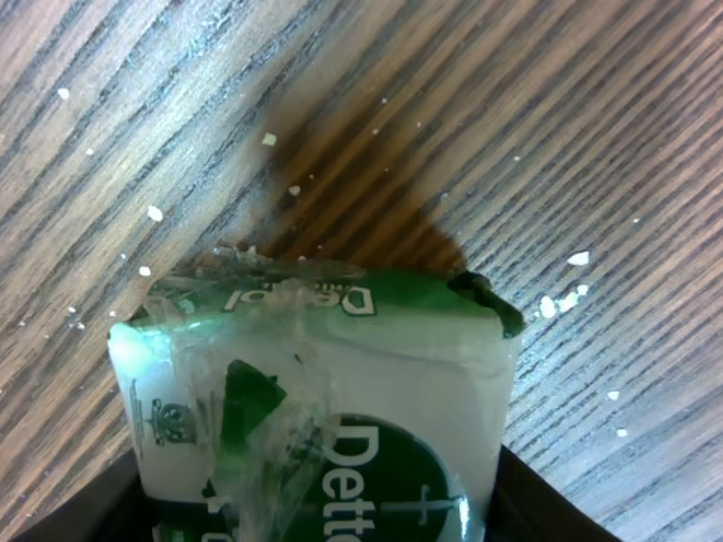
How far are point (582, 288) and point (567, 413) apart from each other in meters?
0.026

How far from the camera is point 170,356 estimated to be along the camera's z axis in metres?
0.059

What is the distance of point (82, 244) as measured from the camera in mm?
83

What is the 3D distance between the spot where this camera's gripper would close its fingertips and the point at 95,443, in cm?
4.6

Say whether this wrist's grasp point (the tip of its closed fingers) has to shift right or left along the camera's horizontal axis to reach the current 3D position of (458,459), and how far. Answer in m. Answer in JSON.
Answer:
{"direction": "right", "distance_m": 0.021}

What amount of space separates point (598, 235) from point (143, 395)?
78mm

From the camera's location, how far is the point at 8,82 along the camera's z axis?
7.4cm

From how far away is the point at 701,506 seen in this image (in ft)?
0.359

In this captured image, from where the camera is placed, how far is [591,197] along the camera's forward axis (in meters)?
0.087

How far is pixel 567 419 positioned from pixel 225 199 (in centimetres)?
7.8

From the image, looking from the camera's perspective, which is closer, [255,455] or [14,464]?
[255,455]

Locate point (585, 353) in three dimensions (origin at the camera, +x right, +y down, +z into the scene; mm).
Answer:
(42, 15, 96)

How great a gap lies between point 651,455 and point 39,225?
0.127 meters

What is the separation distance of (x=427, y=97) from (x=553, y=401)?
63mm

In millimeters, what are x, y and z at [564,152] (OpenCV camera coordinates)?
(33, -20, 84)

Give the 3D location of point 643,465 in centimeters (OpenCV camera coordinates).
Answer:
(5.7, 4.0, 10.5)

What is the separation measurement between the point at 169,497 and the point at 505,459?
4.9 centimetres

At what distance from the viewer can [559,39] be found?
0.078 m

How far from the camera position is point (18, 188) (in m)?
0.079

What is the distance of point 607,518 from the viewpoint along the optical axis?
4.30 inches

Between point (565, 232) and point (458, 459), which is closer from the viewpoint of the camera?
point (458, 459)

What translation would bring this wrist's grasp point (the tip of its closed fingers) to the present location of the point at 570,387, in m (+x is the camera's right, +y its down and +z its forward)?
(0.049, -0.012, 0.004)

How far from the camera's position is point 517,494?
0.067m

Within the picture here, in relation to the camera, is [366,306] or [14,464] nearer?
[366,306]
